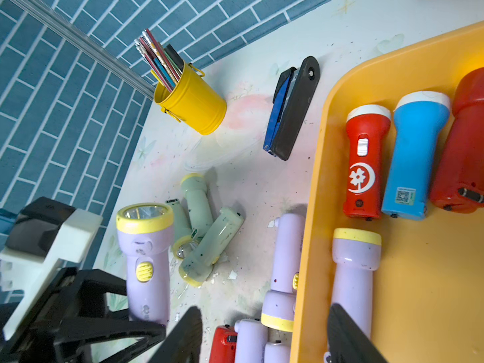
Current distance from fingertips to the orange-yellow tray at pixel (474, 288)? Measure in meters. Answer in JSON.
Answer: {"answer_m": 0.208}
